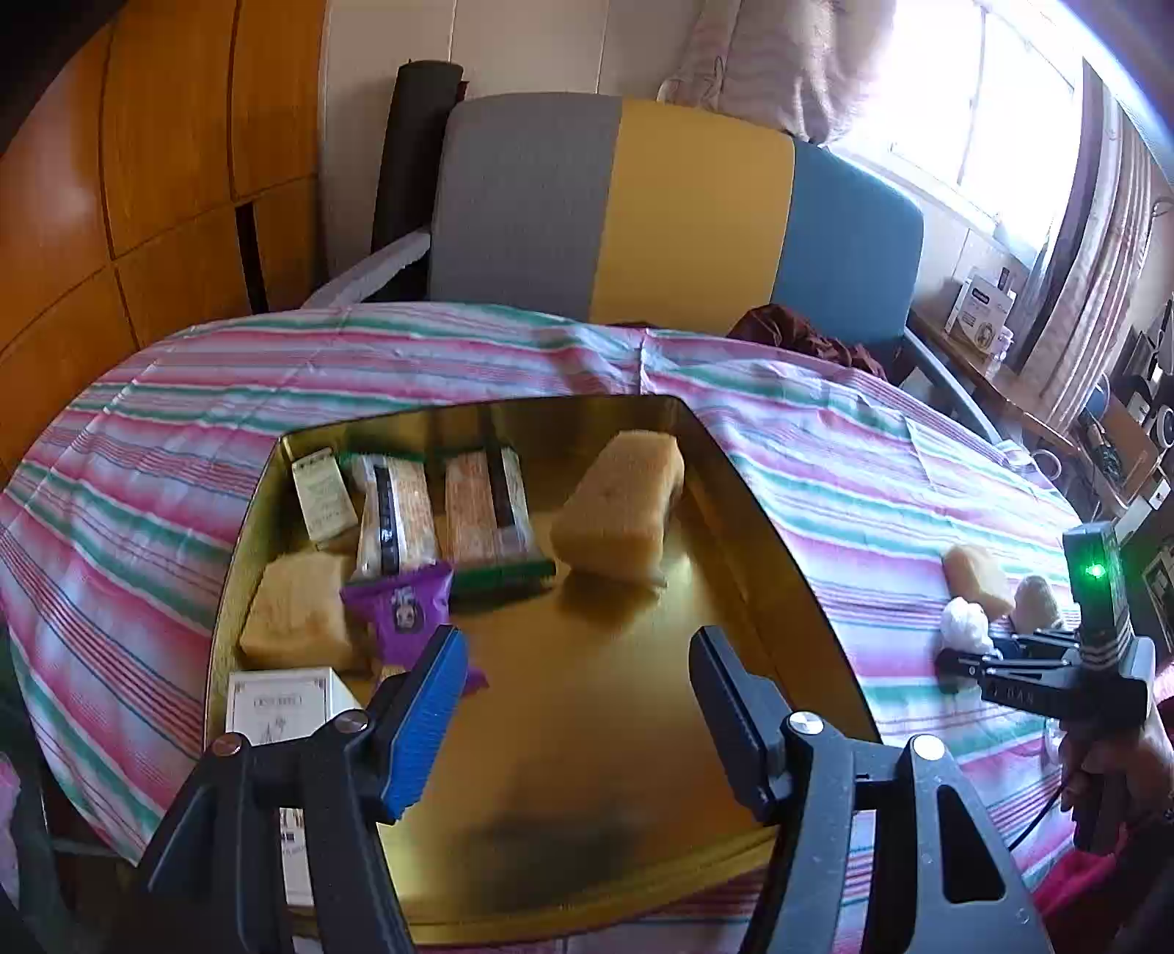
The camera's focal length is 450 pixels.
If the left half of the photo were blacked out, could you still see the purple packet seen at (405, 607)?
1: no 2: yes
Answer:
1
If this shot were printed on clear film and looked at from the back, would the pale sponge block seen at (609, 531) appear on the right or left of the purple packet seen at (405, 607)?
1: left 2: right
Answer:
1
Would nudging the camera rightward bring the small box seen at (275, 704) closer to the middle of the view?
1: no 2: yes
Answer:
1
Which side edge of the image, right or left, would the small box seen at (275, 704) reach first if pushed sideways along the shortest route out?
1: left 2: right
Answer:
1
